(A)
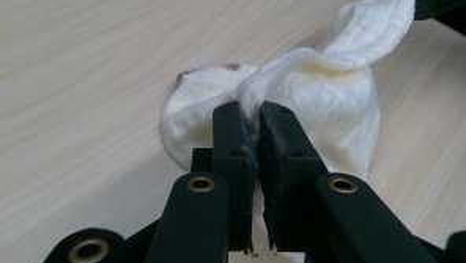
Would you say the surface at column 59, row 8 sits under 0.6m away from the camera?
yes

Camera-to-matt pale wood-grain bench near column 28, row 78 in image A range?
0.238m

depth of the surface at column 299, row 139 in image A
0.087m

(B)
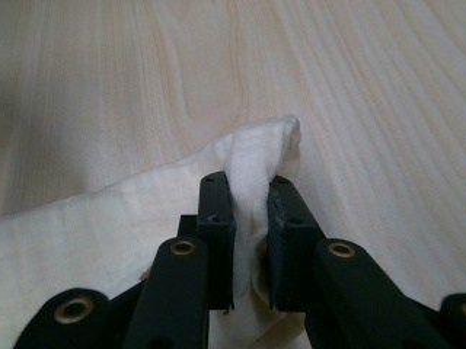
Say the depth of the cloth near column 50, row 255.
0.097m

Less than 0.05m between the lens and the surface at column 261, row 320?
no

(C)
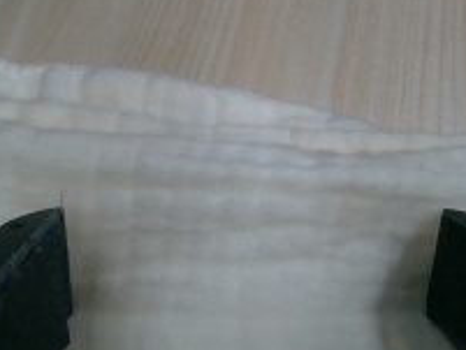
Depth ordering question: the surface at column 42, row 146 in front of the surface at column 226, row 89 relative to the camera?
yes

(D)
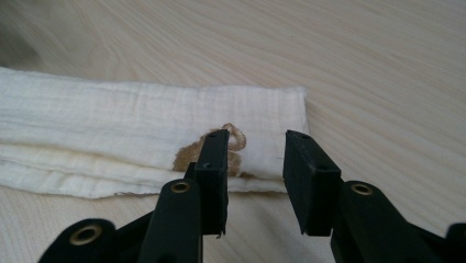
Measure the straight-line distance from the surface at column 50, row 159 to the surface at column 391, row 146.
0.220m

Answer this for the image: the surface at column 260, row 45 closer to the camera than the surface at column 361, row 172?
no

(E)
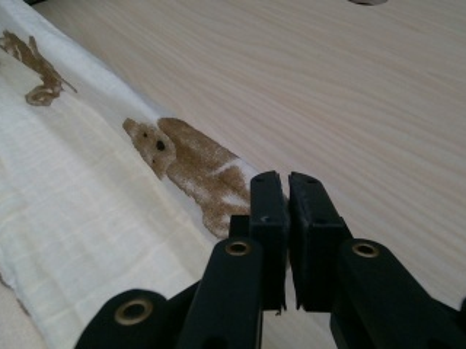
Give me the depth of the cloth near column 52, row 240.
0.172m

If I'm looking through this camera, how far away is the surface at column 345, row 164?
0.189m

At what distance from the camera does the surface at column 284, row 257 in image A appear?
0.196m

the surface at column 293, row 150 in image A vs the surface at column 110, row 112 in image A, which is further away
the surface at column 110, row 112 in image A

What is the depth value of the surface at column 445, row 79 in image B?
0.154m

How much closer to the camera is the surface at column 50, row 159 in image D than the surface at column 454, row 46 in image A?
0.199m

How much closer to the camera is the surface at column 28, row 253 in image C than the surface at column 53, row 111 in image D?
0.094m

